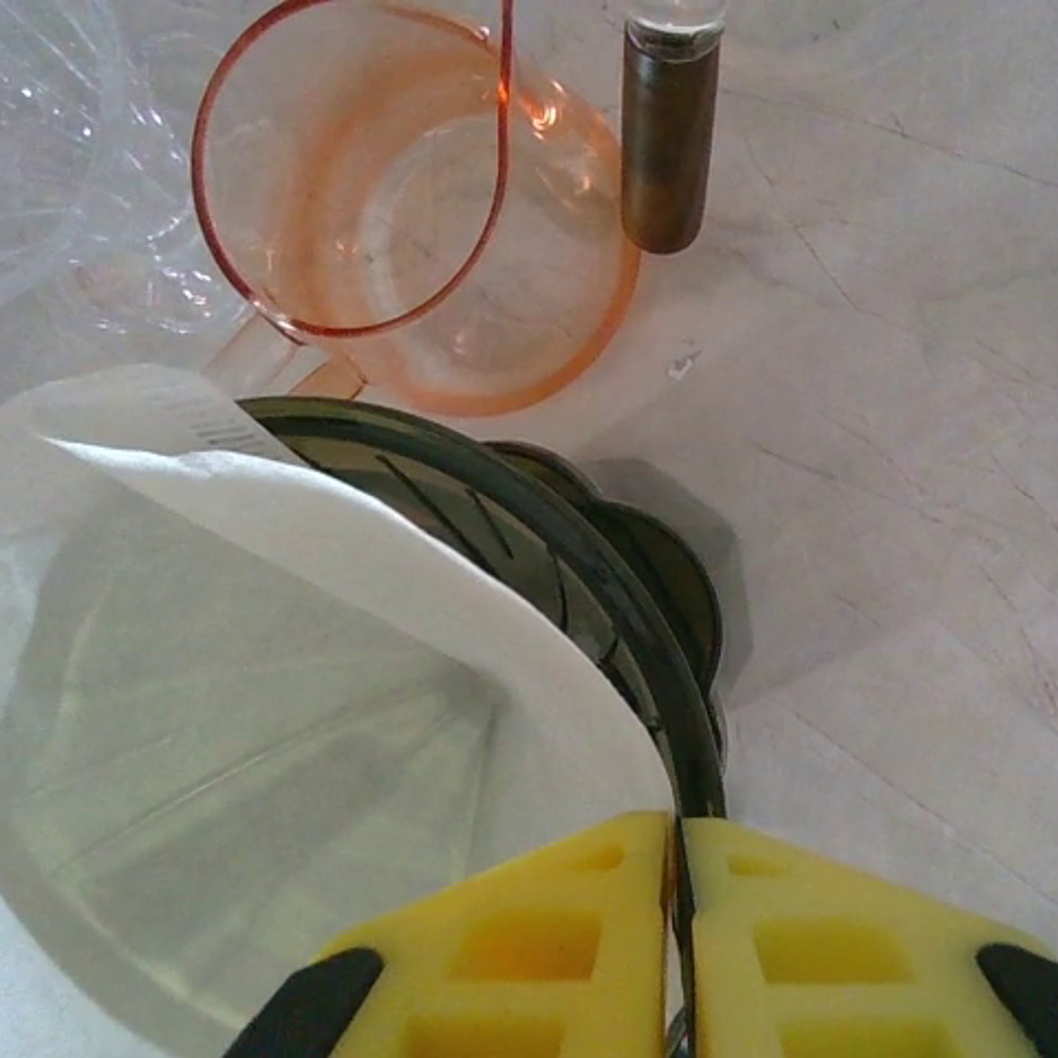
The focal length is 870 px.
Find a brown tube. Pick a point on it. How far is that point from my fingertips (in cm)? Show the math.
Where the fingertips would meet: pixel (675, 858), depth: about 9.3 cm
Brown tube: pixel (668, 71), depth: about 17.7 cm
Ahead = object depth - fingertip depth = 17.7 - 9.3 = 8.4 cm
Right of the fingertips: about 0.0 cm
Down from the fingertips: about -13.0 cm
Straight-line distance = sqrt(ahead^2 + right^2 + down^2) = sqrt(8.4^2 + 0.0^2 + (-13.0)^2) = 15.5 cm
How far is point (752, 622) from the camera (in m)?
0.27
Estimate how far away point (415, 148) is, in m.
0.27
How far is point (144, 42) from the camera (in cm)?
28.5
